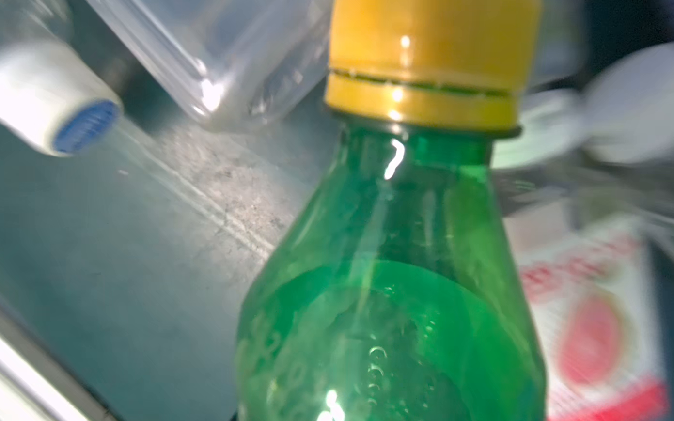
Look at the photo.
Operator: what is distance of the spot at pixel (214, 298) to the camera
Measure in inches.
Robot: 7.2
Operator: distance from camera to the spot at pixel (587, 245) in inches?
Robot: 4.7
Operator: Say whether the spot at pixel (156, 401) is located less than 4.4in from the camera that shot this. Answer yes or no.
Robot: no
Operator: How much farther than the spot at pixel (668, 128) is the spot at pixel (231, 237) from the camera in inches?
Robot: 2.7
